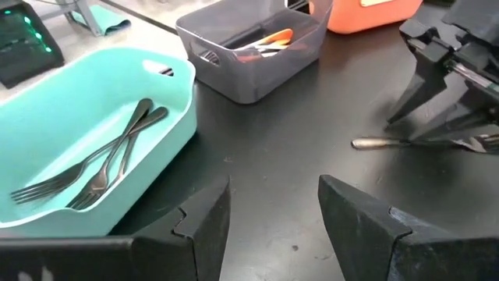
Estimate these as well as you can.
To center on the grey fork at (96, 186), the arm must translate left.
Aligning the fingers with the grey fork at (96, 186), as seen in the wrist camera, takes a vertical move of 7.5 cm down.
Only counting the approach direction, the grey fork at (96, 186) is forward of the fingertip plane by 12.9 cm.
